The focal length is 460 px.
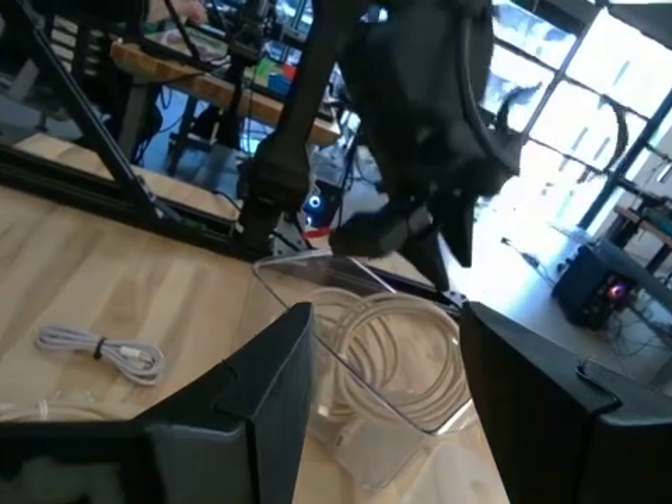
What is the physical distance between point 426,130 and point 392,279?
1.484 ft

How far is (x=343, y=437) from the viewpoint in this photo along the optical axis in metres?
0.43

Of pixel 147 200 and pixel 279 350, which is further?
pixel 147 200

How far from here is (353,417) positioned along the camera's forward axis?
0.42 meters

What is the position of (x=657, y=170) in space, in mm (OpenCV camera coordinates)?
(3109, -792, 4251)

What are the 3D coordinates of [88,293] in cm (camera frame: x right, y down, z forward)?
(-25.5, 4.3, 48.0)

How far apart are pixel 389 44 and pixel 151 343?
14.05 inches

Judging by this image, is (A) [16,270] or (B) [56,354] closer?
(B) [56,354]

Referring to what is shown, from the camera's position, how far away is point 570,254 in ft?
13.74

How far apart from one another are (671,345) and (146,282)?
3.34 meters

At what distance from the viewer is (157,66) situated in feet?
4.84

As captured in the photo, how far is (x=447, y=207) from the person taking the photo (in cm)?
36.1

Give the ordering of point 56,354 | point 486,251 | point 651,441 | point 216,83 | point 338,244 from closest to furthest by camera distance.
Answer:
1. point 651,441
2. point 338,244
3. point 56,354
4. point 216,83
5. point 486,251

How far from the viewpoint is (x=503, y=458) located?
89mm

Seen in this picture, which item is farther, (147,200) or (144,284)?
(147,200)

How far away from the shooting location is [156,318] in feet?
1.59

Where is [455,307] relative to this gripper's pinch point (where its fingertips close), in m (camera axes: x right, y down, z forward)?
(0.179, 0.072, 0.624)

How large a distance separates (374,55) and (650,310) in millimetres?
3651

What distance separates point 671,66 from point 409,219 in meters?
5.54

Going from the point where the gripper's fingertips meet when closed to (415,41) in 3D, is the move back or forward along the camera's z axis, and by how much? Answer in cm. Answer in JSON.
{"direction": "forward", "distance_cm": 14.9}

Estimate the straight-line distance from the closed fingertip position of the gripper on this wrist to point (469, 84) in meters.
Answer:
0.21

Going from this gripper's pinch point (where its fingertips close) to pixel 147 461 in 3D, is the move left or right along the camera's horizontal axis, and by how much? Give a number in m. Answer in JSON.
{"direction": "left", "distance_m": 0.030}

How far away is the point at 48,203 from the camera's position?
582 mm

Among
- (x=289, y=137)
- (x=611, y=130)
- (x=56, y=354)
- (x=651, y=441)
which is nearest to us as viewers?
(x=651, y=441)

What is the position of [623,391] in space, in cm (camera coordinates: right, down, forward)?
(4.3, 2.1, 6.6)

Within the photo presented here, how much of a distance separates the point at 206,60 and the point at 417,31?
5.031 feet

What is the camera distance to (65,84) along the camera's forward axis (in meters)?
0.53
